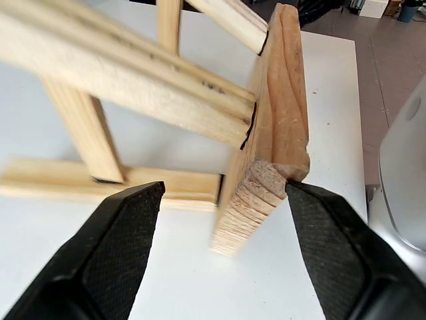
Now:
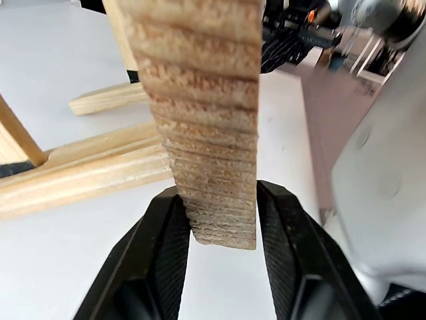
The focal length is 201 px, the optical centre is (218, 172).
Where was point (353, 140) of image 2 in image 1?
[406, 110]
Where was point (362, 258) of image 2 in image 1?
[402, 233]
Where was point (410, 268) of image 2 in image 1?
out of view
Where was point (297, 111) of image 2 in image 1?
[349, 78]
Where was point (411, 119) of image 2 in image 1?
out of view
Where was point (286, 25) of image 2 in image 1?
out of view
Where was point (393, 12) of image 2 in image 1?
out of view
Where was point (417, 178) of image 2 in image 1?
out of view
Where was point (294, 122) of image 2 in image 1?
[344, 92]
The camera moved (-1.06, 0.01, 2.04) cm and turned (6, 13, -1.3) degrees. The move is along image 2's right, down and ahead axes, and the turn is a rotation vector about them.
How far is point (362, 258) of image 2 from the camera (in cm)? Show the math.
In image 1: (402, 233)
Lens distortion: small
With the camera's turn undone = (402, 233) rotated by (-6, -13, 1.3) degrees = (335, 248)
Parallax in x = 335 - 362 = -27 px
Pixels from centre = 335 - 218 = 117 px
Depth = (focal length × move right - pixels from centre × move ahead) / parallax = (201 × (-1.06) - 117 × 2.04) / (-27) = (-213.06 - 238.68) / (-27) = -451.74 / (-27) = 16.7 cm
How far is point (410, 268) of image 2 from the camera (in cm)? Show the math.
In image 1: out of view, so can't triangulate
Depth ≈ 13.4 cm
